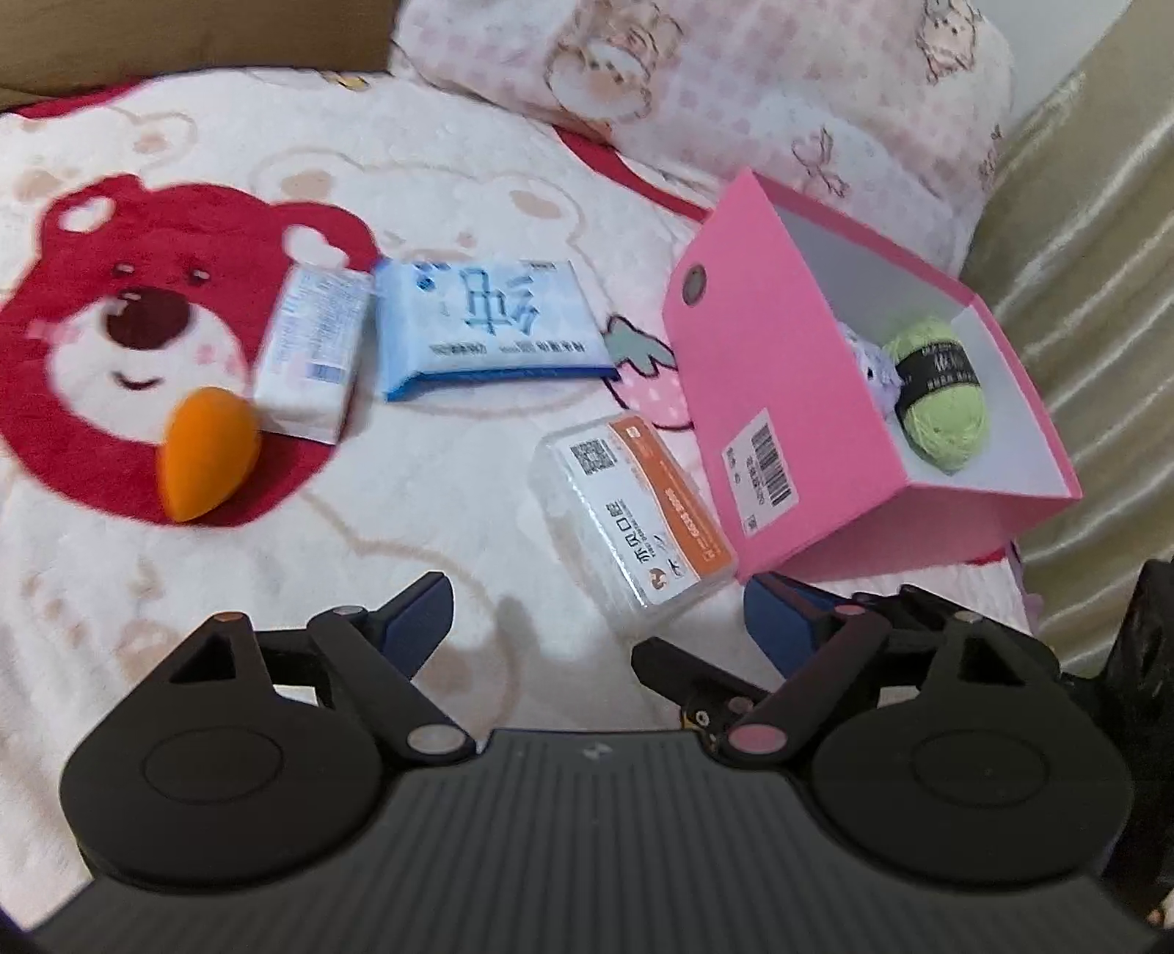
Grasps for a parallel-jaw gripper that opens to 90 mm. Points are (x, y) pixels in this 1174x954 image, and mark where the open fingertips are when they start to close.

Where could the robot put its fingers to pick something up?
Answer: [[234, 365], [365, 425]]

